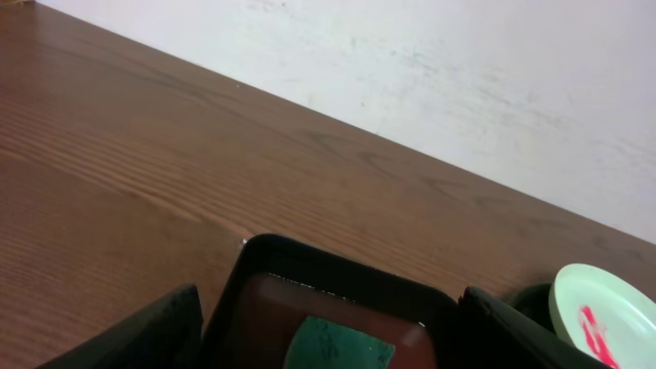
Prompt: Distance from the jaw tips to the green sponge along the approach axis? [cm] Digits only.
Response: 8.6

